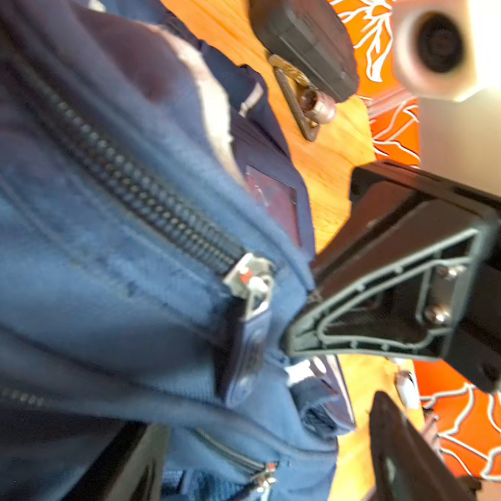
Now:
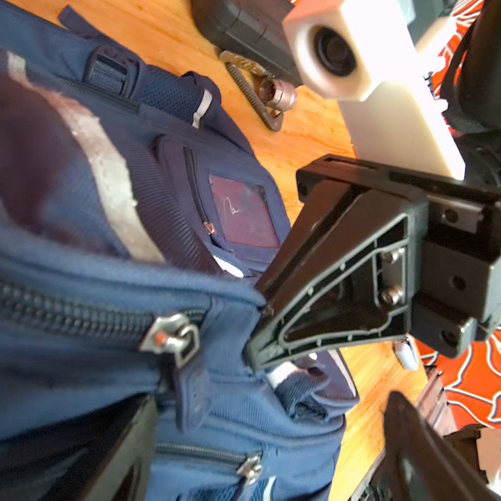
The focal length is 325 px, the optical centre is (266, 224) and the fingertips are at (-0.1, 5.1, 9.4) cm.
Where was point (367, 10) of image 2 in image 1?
[493, 3]
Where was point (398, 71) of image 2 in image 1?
out of view
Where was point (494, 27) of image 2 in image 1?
out of view
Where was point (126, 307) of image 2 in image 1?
[225, 229]
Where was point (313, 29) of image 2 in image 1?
[424, 15]
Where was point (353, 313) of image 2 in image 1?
[390, 323]
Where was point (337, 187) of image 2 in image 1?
[399, 190]
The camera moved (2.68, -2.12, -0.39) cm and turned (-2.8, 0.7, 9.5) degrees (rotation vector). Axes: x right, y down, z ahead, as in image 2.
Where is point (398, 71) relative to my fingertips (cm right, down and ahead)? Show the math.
In image 1: out of view, so can't triangulate
Depth: about 10.8 cm
Right of the camera: about 4.4 cm
Down from the camera: about -4.8 cm
Offset = (right, down, depth) - fingertips = (4.4, -4.8, 10.8) - (-0.1, 5.1, 9.4) = (4.5, -9.9, 1.4) cm
Between the fingers? no
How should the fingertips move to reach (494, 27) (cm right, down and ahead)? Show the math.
In image 1: out of view, so can't triangulate
Depth: about 14.9 cm
Right of the camera: about 10.5 cm
Down from the camera: about -8.5 cm
Offset = (right, down, depth) - fingertips = (10.5, -8.5, 14.9) - (-0.1, 5.1, 9.4) = (10.6, -13.6, 5.5) cm
Between the fingers? no
